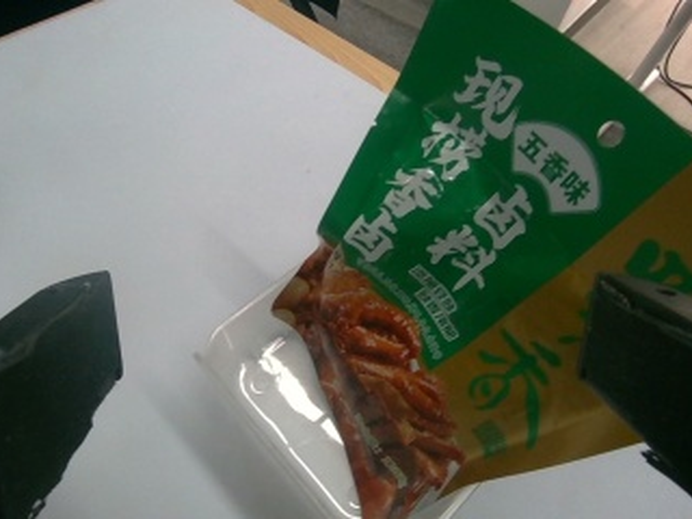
Report the depth value at the spot at 498,299. Measure in inches. About 7.6 inches.
Report the depth value at the spot at 610,113. Measure in inches. About 5.9 inches.
Report the depth value at the spot at 522,321. Measure in inches. About 7.4 inches.
